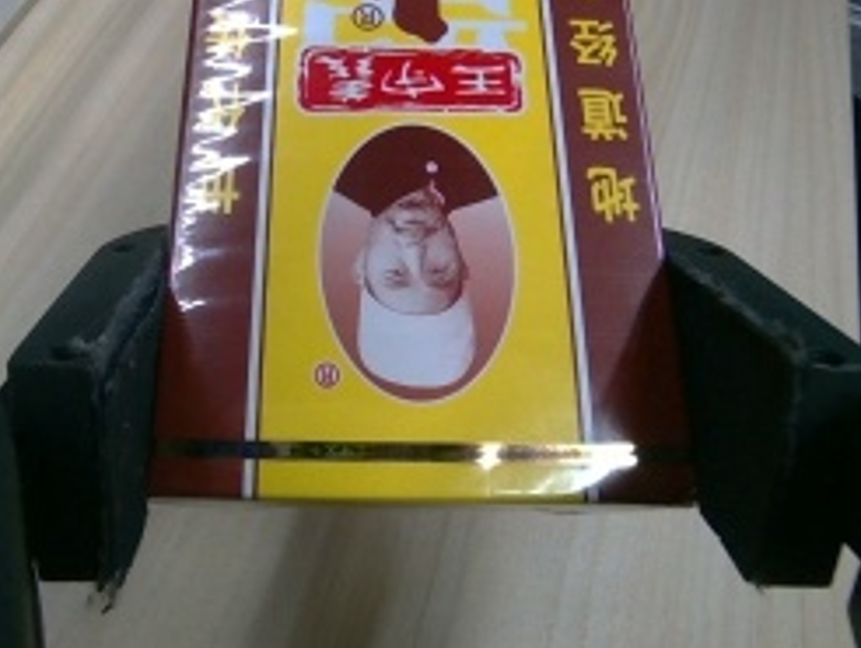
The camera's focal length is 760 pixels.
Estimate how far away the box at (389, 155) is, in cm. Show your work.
Actual size ≈ 5.6 cm
Endpoints: (180, 155), (645, 155)
Size in pixels = 645 - 180 = 465 px
Distance = focal length × actual size / size in pixels = 760 × 5.6 / 465 = 9.2 cm
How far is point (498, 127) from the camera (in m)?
0.093
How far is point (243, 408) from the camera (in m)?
0.082
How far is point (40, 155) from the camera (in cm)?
18.6
